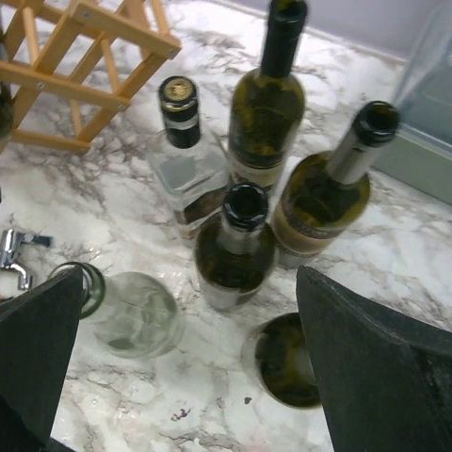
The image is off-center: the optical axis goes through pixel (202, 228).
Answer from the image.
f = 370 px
Where would the dark green wine bottle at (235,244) be in the camera's coordinate system (x right, y down, z forward)? Give x, y, z in mm. 23, 11, 255
